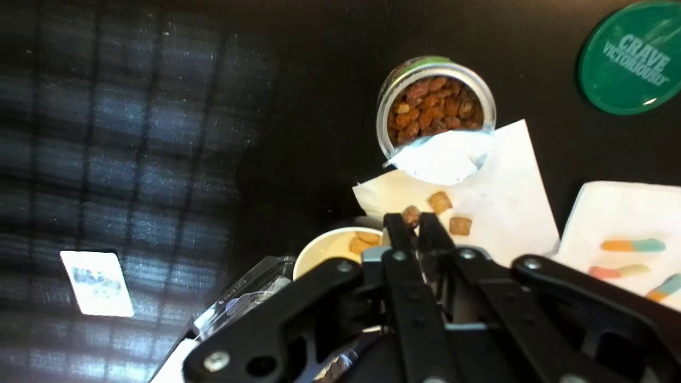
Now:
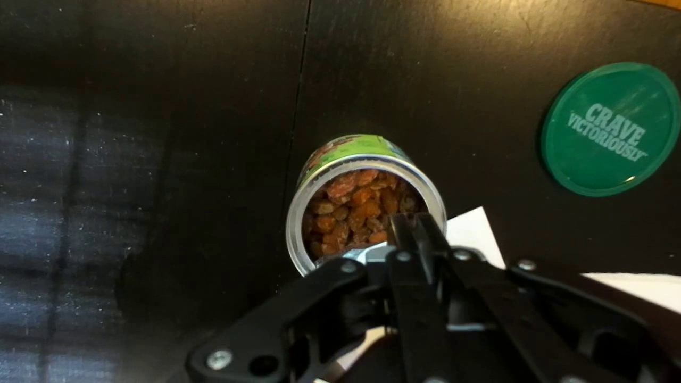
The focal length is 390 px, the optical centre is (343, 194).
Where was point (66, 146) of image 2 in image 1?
[211, 59]
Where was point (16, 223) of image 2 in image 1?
[171, 117]
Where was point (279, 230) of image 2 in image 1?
[360, 132]
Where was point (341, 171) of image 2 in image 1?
[420, 77]
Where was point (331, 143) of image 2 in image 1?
[408, 62]
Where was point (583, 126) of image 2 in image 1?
[615, 54]
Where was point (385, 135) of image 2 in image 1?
[452, 56]
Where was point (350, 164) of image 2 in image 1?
[426, 71]
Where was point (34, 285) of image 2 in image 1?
[179, 166]
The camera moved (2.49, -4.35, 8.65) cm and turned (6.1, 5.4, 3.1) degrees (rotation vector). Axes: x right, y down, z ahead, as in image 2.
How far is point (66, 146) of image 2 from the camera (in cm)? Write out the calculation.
Same point in image 1: (211, 59)
Lens distortion: small
Corrected for the turn = (211, 59) rotated by (-6.1, -5.4, -3.1) degrees = (167, 108)
Shift in x = 167 − 66 = 101 px
Pixels from centre = 167 − 343 = -176 px
Depth = (focal length × move right − pixels from centre × move ahead) / shift = (390 × 2.49 − (-176) × 8.65) / 101 = (971.1 − (-1522.4)) / 101 = 2493.5 / 101 = 24.7 cm
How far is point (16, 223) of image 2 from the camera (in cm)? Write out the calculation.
Same point in image 1: (171, 117)
Lens distortion: small
Corrected for the turn = (171, 117) rotated by (-6.1, -5.4, -3.1) degrees = (125, 167)
Shift in x = 125 − 16 = 109 px
Pixels from centre = 125 − 343 = -218 px
Depth = (focal length × move right − pixels from centre × move ahead) / shift = (390 × 2.49 − (-218) × 8.65) / 109 = (971.1 − (-1885.7)) / 109 = 2856.8 / 109 = 26.2 cm
